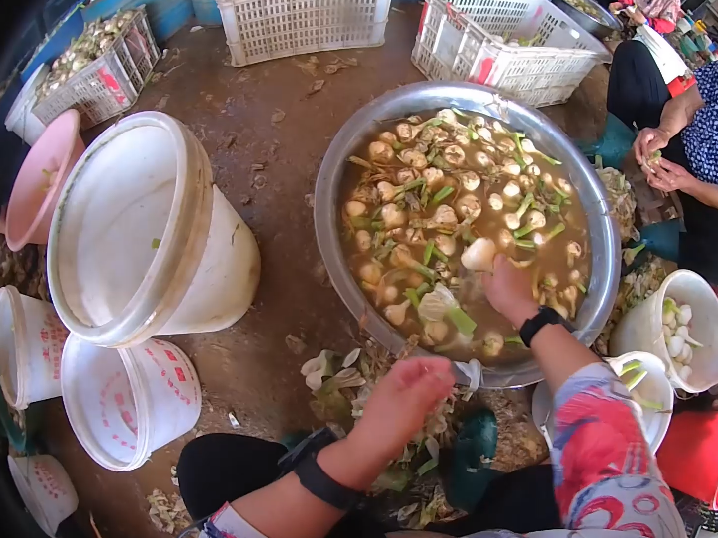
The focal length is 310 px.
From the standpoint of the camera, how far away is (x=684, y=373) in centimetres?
34.4

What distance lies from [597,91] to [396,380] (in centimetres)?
156.2

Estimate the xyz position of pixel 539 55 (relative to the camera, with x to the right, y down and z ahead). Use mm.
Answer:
(408, -541, 519)

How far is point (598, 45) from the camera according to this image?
0.565 metres

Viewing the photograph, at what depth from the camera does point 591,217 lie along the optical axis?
0.588 metres

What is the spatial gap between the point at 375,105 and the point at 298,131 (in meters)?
0.253

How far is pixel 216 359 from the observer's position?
24.05 inches

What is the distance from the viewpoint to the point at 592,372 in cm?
26.0

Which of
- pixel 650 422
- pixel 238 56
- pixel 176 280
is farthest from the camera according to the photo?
pixel 238 56

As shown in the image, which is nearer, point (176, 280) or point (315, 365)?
point (176, 280)

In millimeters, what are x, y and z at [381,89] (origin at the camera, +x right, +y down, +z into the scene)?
(42, -519, 778)

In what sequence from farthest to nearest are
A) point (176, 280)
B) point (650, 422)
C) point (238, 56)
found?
point (238, 56), point (650, 422), point (176, 280)

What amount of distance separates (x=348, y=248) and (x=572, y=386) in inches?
16.22

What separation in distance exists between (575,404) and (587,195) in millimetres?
594

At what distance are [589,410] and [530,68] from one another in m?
0.795

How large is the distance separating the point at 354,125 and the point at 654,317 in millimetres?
716

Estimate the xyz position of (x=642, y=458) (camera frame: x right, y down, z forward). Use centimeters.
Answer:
(23.6, 17.1, 14.0)

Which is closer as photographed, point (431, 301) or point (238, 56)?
point (431, 301)

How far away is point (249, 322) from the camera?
631 millimetres

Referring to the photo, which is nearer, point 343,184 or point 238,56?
point 343,184

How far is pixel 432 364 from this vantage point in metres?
0.292

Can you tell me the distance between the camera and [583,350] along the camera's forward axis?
0.321 metres

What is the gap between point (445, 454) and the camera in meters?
0.562
